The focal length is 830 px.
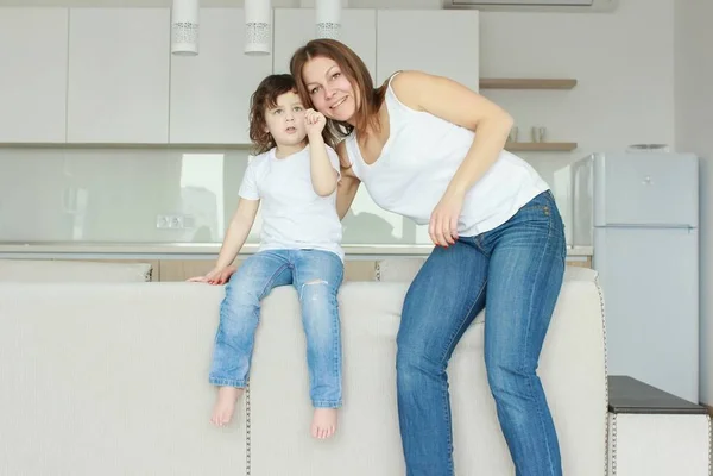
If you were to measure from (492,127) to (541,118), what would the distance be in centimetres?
350

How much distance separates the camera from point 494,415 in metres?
1.69

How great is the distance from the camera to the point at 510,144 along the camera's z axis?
16.2ft

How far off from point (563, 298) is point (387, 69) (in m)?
3.25

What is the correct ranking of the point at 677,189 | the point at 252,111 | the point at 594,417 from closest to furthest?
the point at 594,417, the point at 252,111, the point at 677,189

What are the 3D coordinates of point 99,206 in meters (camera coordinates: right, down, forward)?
(-1.59, -0.19, 5.12)

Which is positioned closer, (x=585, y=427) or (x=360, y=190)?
(x=585, y=427)

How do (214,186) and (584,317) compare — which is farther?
(214,186)

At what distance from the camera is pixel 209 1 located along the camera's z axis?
5180 millimetres

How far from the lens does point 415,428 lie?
1625mm

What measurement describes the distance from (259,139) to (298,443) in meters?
0.90

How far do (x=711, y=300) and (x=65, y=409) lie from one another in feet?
12.5

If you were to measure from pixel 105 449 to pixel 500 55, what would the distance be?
4.01 m

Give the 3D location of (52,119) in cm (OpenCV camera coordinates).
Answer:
(-172, -67, 470)

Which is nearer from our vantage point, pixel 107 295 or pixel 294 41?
pixel 107 295

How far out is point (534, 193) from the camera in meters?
1.80

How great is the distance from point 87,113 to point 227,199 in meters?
0.96

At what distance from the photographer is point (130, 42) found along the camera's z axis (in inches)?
185

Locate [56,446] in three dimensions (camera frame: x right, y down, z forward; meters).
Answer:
(-0.61, 0.43, 1.69)

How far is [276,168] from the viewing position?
7.08 ft

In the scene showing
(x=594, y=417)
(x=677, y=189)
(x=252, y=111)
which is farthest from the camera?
(x=677, y=189)

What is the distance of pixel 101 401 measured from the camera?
1.69 meters

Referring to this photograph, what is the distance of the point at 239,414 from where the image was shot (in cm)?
169
